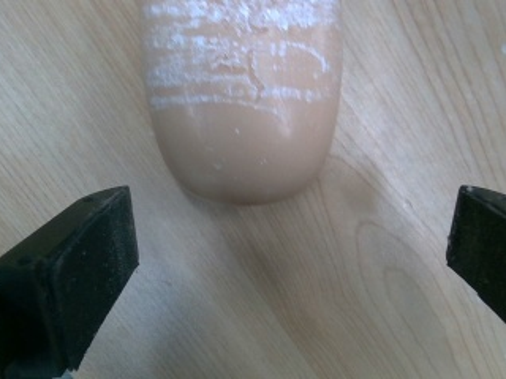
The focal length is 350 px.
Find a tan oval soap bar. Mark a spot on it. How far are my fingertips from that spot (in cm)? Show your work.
Where the fingertips would meet: pixel (300, 209), depth ≈ 11.2 cm
Tan oval soap bar: pixel (244, 54), depth ≈ 9.0 cm
Ahead = object depth - fingertip depth = 9.0 - 11.2 = -2.2 cm
Right of the fingertips ≈ -1.6 cm
Down from the fingertips ≈ -4.2 cm
Distance = sqrt(ahead^2 + right^2 + down^2) = sqrt((-2.2)^2 + (-1.6)^2 + (-4.2)^2) = 5.0 cm
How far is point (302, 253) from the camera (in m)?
0.13
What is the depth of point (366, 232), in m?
0.13
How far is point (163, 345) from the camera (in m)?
0.13
